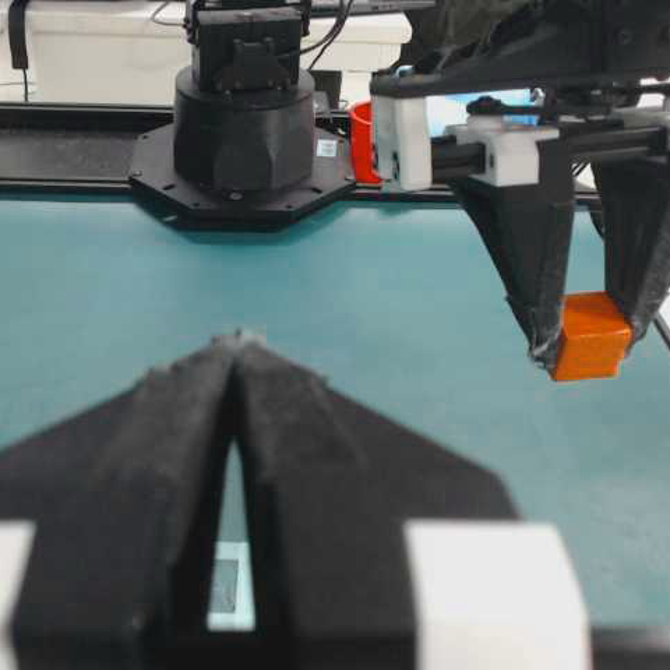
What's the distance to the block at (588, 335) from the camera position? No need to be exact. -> 12in
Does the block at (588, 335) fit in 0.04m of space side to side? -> yes
